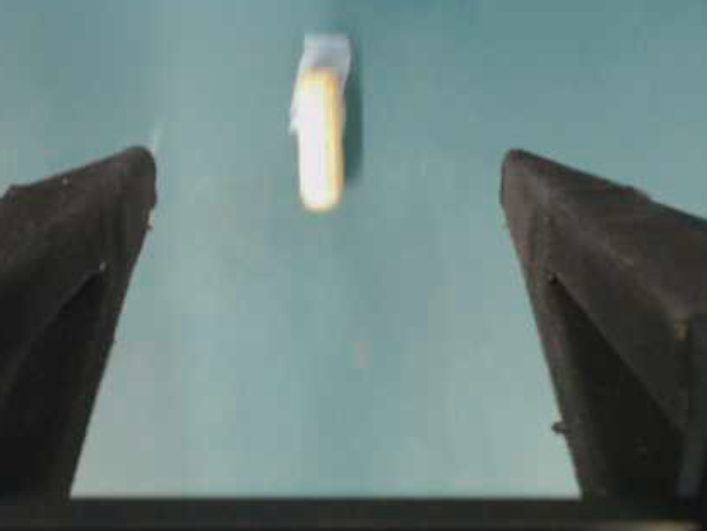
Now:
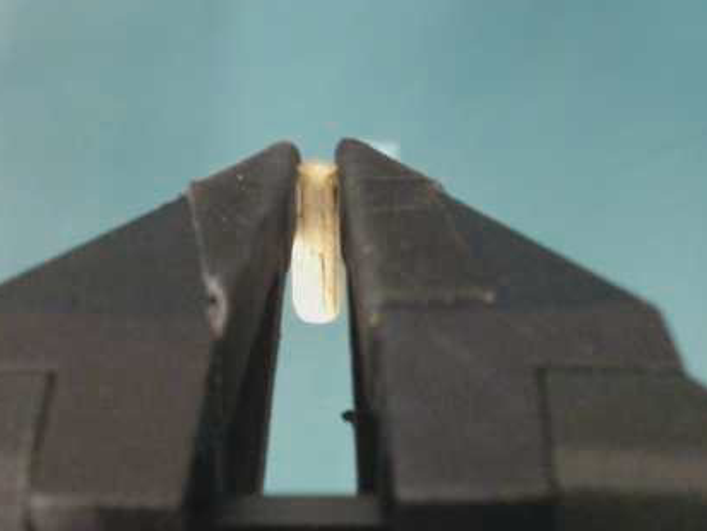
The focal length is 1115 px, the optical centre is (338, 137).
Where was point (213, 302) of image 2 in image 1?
on the gripper
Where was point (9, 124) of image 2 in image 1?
out of view
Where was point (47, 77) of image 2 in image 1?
out of view
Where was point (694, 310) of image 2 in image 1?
out of view
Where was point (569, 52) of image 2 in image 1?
out of view
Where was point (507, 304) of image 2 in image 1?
on the gripper
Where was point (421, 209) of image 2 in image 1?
on the gripper
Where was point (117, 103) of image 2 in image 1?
[56, 5]
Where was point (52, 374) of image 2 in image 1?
on the gripper
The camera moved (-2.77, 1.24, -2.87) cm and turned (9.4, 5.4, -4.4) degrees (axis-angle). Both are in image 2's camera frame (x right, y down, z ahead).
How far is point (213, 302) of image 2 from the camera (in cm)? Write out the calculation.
Same point in image 1: it moves with the camera, so can't triangulate
Estimated depth ≈ 9.8 cm
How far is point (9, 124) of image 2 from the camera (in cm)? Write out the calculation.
Same point in image 1: out of view, so can't triangulate
Estimated depth ≈ 24.9 cm
